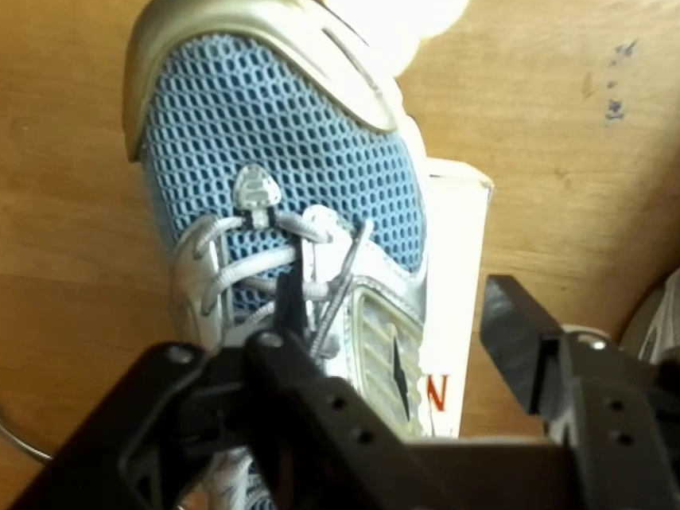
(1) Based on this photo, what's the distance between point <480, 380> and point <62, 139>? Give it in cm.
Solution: 26.1
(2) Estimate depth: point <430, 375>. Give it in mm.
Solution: 281
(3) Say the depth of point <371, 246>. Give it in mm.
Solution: 194
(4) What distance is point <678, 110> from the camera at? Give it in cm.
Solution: 27.9
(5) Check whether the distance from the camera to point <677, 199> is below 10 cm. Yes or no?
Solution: No.
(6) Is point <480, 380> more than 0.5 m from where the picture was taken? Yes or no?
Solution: No.
